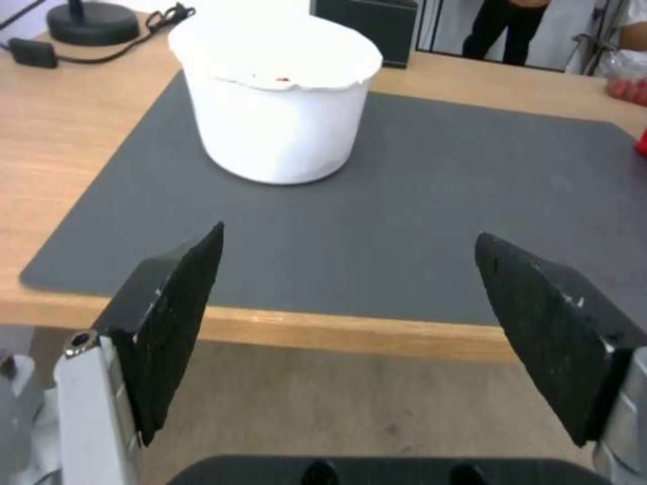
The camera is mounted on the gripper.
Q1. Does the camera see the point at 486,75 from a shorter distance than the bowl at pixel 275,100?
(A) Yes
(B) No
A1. B

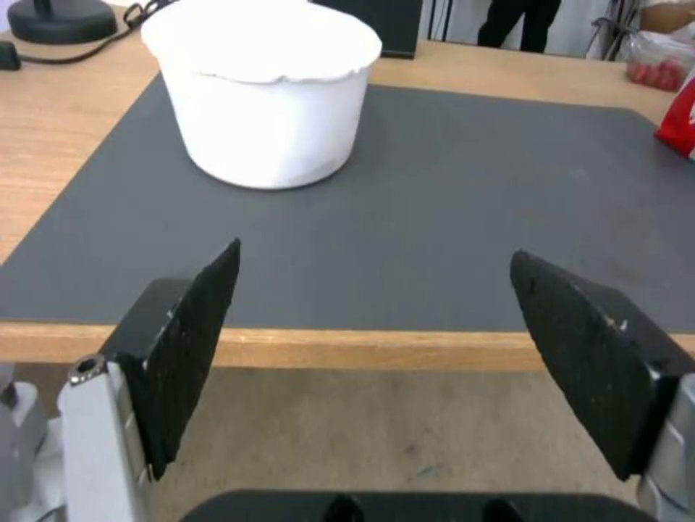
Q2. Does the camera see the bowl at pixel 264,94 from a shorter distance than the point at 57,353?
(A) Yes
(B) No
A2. B

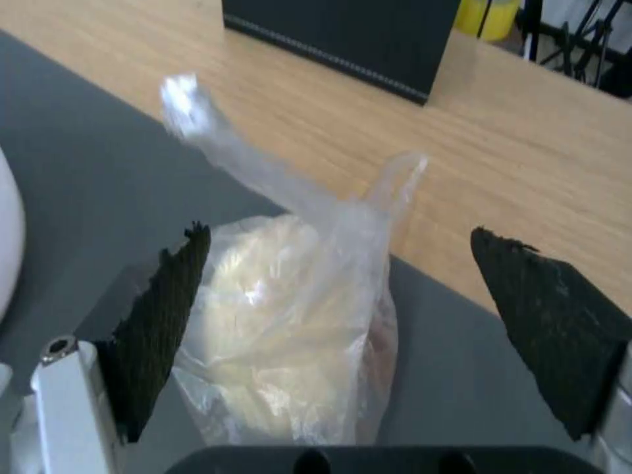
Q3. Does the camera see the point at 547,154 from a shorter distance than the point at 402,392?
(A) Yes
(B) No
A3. B

